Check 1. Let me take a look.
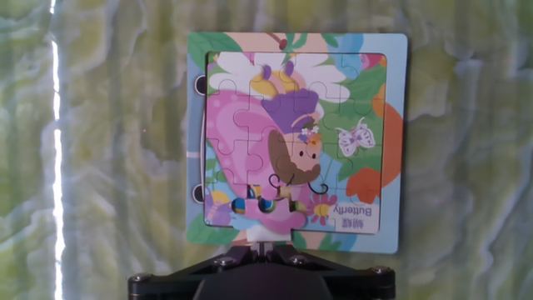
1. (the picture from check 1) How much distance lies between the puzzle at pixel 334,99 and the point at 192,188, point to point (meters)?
0.12 m.
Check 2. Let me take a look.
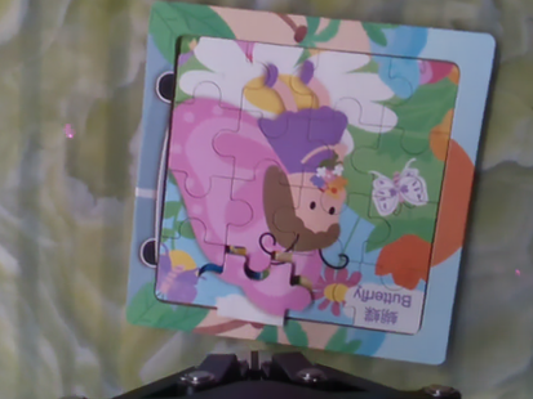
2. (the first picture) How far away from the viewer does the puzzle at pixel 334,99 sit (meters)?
0.26 m.
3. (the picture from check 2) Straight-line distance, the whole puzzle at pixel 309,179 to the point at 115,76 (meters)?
0.10 m.
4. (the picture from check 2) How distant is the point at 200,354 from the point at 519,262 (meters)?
0.15 m.
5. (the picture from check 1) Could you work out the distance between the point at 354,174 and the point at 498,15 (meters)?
0.14 m.
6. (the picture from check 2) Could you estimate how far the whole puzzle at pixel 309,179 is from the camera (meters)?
0.26 m.
